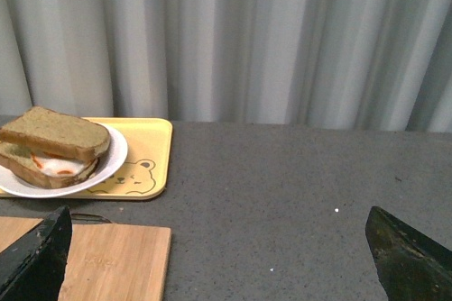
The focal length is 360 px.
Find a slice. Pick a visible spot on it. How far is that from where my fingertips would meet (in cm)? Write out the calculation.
Where the fingertips would meet: pixel (209, 215), depth ≈ 10.0 cm
Slice: pixel (66, 135), depth ≈ 51.4 cm
Ahead = object depth - fingertip depth = 51.4 - 10.0 = 41.4 cm
Right of the fingertips ≈ -17.3 cm
Down from the fingertips ≈ -2.2 cm
Total distance = √(ahead² + right² + down²) = √(41.4² + (-17.3)² + (-2.2)²) = 44.9 cm
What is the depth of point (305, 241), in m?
0.443
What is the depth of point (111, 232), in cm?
43.8
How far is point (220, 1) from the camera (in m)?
0.608
